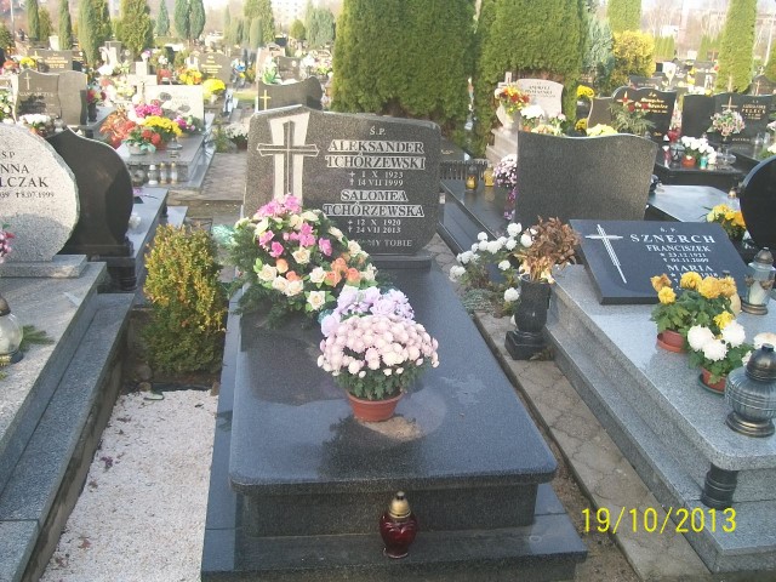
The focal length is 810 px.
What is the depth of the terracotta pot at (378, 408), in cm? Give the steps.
Edge pixels: (347, 396), (402, 396)
Physical size ≈ 16.7 cm
Size in pixels = 402 − 347 = 55 px
Distance = focal length × physical size ÷ size in pixels = 810 × 16.7 ÷ 55 = 245.9 cm
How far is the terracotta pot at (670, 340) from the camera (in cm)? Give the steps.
Edge pixels: (657, 341), (685, 341)
Physical size ≈ 10.6 cm
Size in pixels = 685 − 657 = 28 px
Distance = focal length × physical size ÷ size in pixels = 810 × 10.6 ÷ 28 = 306.6 cm
